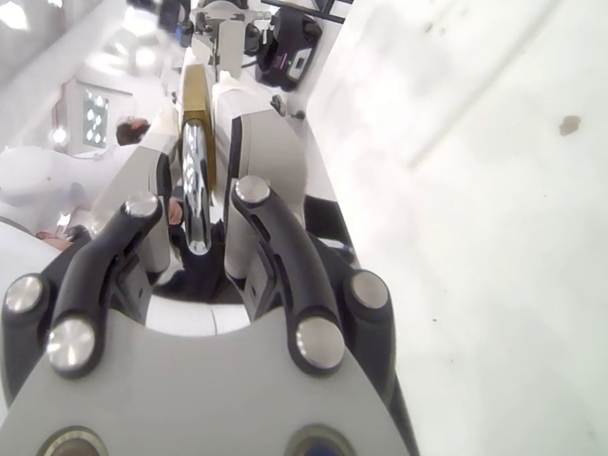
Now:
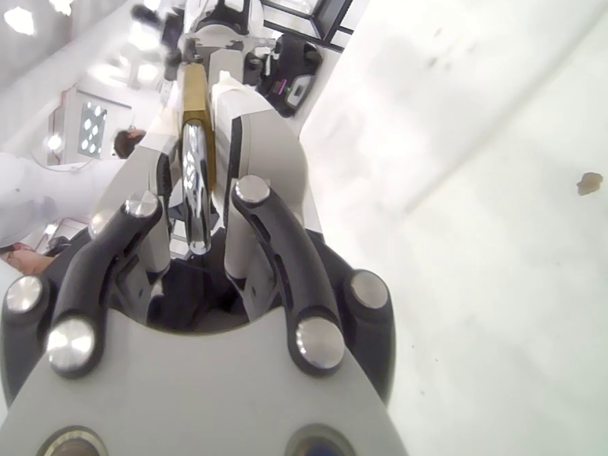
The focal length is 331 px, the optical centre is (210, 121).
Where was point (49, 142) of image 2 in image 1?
[54, 135]
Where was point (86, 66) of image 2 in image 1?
[83, 56]
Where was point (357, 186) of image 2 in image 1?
[364, 149]
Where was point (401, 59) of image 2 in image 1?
[398, 27]
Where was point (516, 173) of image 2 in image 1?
[505, 123]
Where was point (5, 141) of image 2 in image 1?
[12, 138]
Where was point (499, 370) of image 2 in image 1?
[498, 292]
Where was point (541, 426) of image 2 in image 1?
[537, 334]
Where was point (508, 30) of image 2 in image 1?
out of view
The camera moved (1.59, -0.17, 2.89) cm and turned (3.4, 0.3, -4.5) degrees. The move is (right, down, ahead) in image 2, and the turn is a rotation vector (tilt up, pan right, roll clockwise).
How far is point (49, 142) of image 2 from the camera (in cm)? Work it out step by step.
In image 1: (54, 135)
Lens distortion: small
Without the rotation = (54, 135) rotated by (-3.4, -0.3, 4.5) degrees = (50, 142)
Parallax in x = 50 - 49 = 1 px, too small to triangulate
Depth by eye ≈ 599.0 cm
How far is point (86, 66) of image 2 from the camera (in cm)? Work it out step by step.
In image 1: (83, 56)
Lens distortion: small
Without the rotation = (83, 56) rotated by (-3.4, -0.3, 4.5) degrees = (87, 66)
Parallax in x = 87 - 86 = 1 px, too small to triangulate
Depth by eye ≈ 586.6 cm
